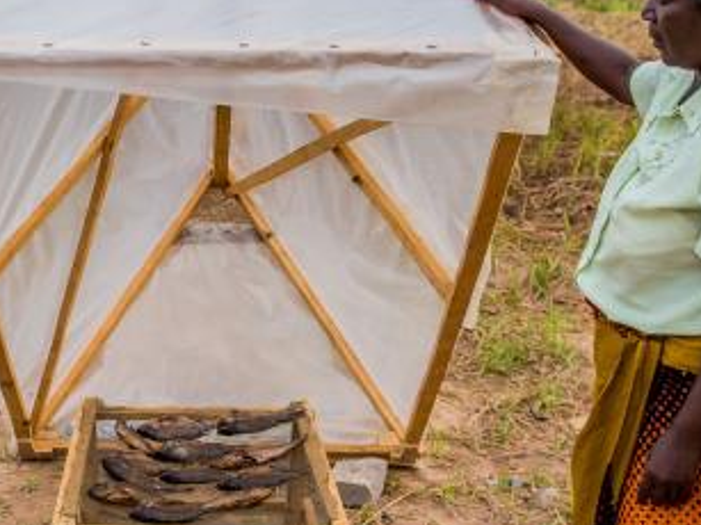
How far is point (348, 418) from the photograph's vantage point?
3.83 m

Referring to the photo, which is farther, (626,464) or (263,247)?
(263,247)

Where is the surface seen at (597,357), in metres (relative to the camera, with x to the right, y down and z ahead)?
(0.51, 0.20, 2.36)

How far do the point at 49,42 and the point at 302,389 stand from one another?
6.24ft

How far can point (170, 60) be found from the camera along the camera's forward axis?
2.22m

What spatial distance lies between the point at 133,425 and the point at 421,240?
3.73 feet

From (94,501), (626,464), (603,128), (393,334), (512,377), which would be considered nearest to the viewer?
(626,464)

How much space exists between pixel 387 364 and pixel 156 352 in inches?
32.6

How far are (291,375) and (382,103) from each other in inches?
65.9

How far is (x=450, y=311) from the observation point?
328 centimetres

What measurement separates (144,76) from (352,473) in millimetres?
1855

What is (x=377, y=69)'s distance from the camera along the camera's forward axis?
2321 mm

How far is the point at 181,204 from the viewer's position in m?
3.84

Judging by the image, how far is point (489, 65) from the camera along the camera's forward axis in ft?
7.69

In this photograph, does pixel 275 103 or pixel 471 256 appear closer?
pixel 275 103

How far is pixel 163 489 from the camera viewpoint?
312 cm

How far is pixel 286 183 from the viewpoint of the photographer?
12.5ft

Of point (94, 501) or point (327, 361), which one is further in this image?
point (327, 361)

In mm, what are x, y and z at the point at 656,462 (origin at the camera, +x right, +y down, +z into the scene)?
(577, 387, 2166)

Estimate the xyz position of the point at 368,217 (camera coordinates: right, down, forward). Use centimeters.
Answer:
(5, -15, 368)

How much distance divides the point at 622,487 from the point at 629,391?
23cm

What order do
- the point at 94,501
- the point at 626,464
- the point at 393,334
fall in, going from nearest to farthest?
the point at 626,464
the point at 94,501
the point at 393,334

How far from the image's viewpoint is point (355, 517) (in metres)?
3.53
